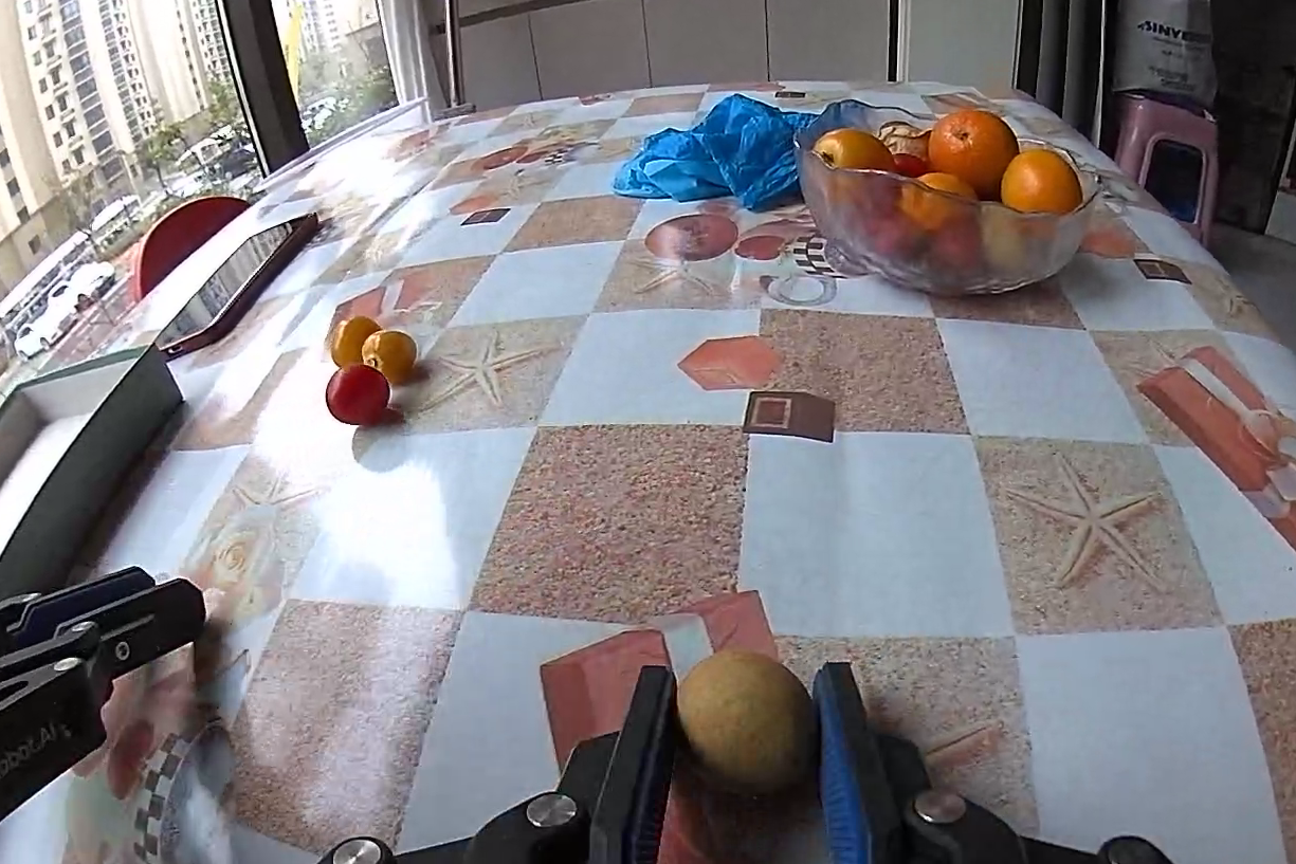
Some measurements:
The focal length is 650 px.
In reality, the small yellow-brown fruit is 23 millimetres wide.
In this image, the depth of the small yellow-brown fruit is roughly 106 millimetres.
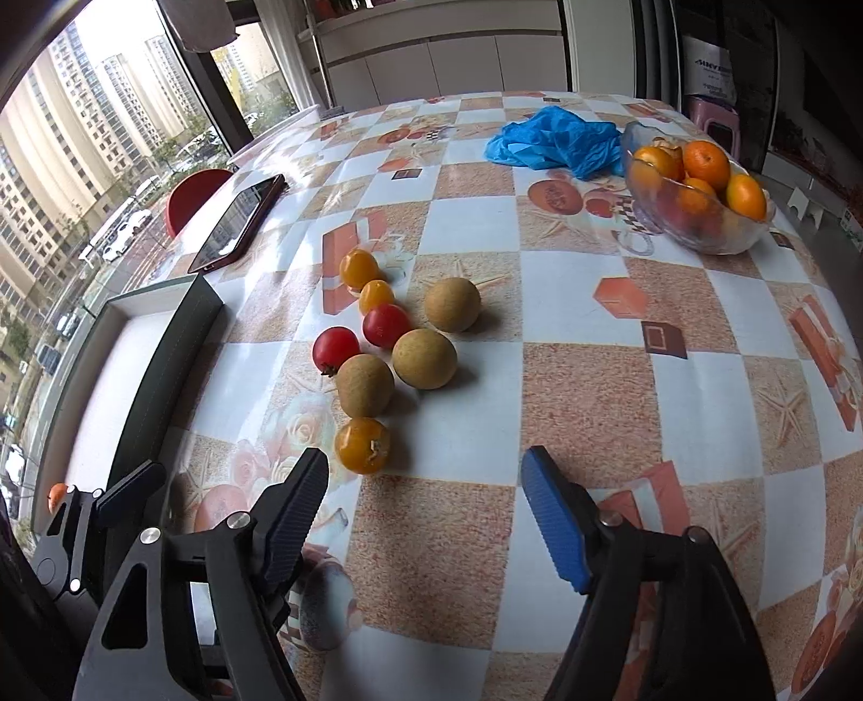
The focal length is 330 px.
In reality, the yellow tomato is 21 millimetres wide.
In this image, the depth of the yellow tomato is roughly 122 millimetres.
